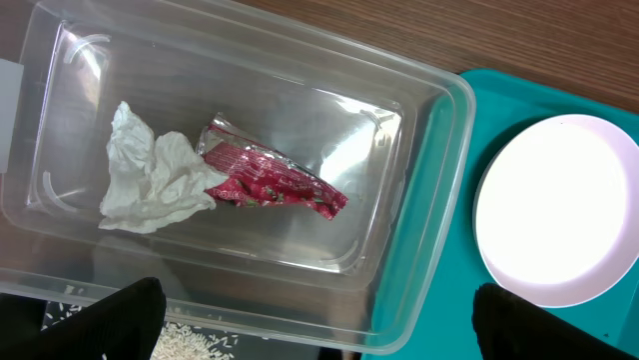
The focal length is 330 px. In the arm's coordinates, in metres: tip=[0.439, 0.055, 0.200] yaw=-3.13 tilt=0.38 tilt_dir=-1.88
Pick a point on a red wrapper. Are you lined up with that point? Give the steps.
Red wrapper: at (270, 181)
Spot straight below the gripper: (292, 202)
Gap right in the picture ≈ -0.018 m
Gap up in the picture ≈ 0.018 m
Picture right, in the arm's axes = (cos(yaw), sin(yaw)) = (cos(-3.13), sin(-3.13)) = (-1.000, -0.012)
Picture up, in the arm's axes = (-sin(yaw), cos(yaw)) = (0.012, -1.000)
Move = gap right × picture right + gap up × picture up = -0.018 × (-1.000, -0.012) + 0.018 × (0.012, -1.000) = (0.018, -0.018) m
Goal = tip + move = (0.439, 0.055) + (0.018, -0.018) = (0.457, 0.037) m
Length of the move = √(0.018² + (-0.018)²) = 0.025 m
Lined up (within 0.02 m)? 0.025 ≥ 0.02, so no
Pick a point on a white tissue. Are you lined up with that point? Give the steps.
White tissue: at (163, 176)
Spot straight below the gripper: (292, 202)
Gap right in the picture ≈ -0.096 m
Gap up in the picture ≈ 0.023 m
Picture right, in the arm's axes = (cos(yaw), sin(yaw)) = (cos(-3.13), sin(-3.13)) = (-1.000, -0.012)
Picture up, in the arm's axes = (-sin(yaw), cos(yaw)) = (0.012, -1.000)
Move = gap right × picture right + gap up × picture up = -0.096 × (-1.000, -0.012) + 0.023 × (0.012, -1.000) = (0.096, -0.022) m
Goal = tip + move = (0.439, 0.055) + (0.096, -0.022) = (0.535, 0.033) m
Length of the move = √(0.096² + (-0.022)²) = 0.098 m
Lined up (within 0.02 m)? 0.098 ≥ 0.02, so no
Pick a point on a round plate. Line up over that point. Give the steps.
Round plate: at (555, 216)
Spot straight below the gripper: (292, 202)
Gap right in the picture ≈ 0.262 m
Gap up in the picture ≈ -0.021 m
Picture right, in the arm's axes = (cos(yaw), sin(yaw)) = (cos(-3.13), sin(-3.13)) = (-1.000, -0.012)
Picture up, in the arm's axes = (-sin(yaw), cos(yaw)) = (0.012, -1.000)
Move = gap right × picture right + gap up × picture up = 0.262 × (-1.000, -0.012) + (-0.021) × (0.012, -1.000) = (-0.262, 0.018) m
Goal = tip + move = (0.439, 0.055) + (-0.262, 0.018) = (0.177, 0.073) m
Length of the move = √((-0.262)² + 0.018²) = 0.263 m
Already lined up (within 0.02 m)? 0.263 ≥ 0.02, so no
